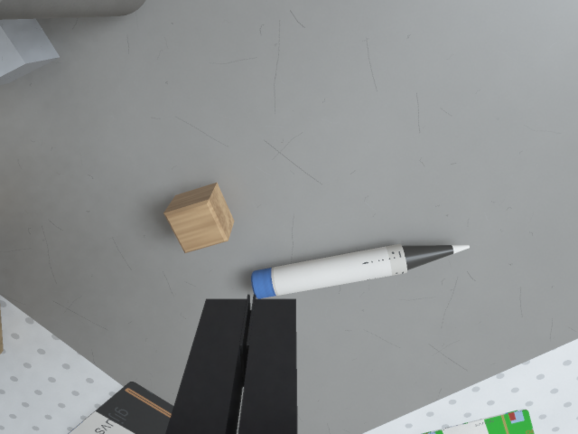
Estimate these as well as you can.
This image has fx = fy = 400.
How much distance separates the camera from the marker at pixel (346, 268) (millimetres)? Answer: The depth is 204 millimetres.
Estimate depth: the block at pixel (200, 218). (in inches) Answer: It's 7.2 inches away.
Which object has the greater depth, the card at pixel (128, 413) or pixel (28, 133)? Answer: My answer is the card at pixel (128, 413).
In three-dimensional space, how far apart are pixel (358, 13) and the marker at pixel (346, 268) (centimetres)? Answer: About 11.8 centimetres.
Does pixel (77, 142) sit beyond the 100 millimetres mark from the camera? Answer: Yes
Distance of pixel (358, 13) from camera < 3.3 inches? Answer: No
